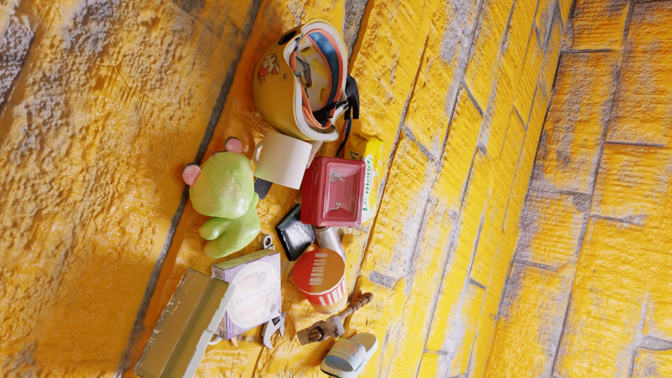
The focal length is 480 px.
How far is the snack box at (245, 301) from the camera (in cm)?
96.9
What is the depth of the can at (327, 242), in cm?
119.1
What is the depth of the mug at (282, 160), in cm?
93.9
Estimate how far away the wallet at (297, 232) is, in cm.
110.2
